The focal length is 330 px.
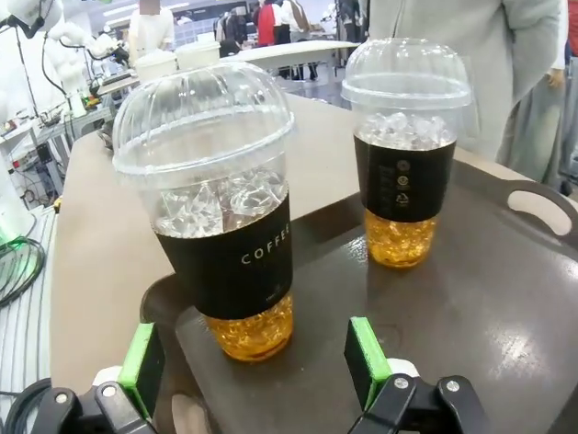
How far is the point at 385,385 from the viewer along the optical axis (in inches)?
3.67

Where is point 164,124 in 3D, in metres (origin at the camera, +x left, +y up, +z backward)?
(0.050, 0.038, -0.126)

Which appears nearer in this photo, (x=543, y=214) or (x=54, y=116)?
(x=543, y=214)

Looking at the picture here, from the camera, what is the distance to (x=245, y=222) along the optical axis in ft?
0.487

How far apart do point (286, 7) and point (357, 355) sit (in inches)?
221.68

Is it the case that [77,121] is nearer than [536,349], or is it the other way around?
[536,349]

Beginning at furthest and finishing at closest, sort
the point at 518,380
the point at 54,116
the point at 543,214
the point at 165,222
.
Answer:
1. the point at 54,116
2. the point at 543,214
3. the point at 518,380
4. the point at 165,222

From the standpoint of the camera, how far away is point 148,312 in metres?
0.226

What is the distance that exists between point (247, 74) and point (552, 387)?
0.268 metres

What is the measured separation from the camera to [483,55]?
0.463m

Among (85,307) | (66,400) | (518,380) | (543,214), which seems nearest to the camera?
(66,400)

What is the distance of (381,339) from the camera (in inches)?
8.56

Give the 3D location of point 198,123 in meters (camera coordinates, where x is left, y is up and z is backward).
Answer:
(0.036, 0.038, -0.128)

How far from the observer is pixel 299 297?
0.858 feet

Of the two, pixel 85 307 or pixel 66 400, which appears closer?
pixel 66 400

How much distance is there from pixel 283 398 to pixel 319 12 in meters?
7.286

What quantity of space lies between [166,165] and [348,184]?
0.306 metres

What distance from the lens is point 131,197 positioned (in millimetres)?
456

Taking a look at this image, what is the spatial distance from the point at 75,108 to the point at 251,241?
8.492ft

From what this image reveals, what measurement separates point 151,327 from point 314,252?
0.200 m

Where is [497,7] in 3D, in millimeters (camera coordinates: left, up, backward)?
(-347, 352, -397)

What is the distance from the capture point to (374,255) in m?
0.283

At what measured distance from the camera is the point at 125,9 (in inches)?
194.01
